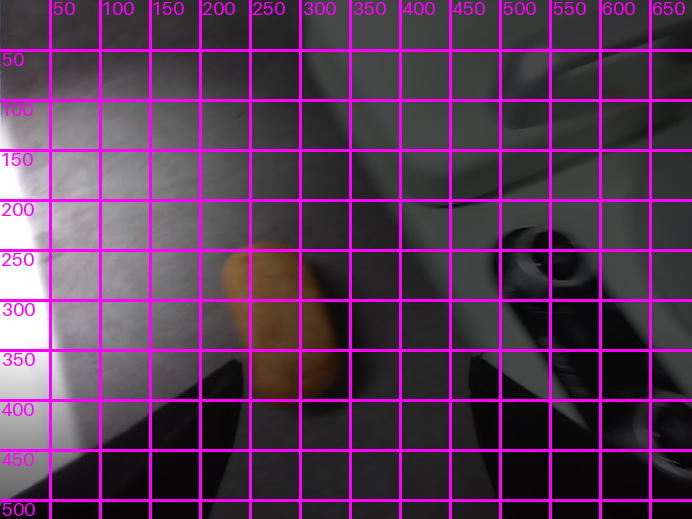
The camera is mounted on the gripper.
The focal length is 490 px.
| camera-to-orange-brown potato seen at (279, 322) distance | 24 centimetres |
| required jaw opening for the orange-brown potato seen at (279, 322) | 5 centimetres |
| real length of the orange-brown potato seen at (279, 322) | 9 centimetres |
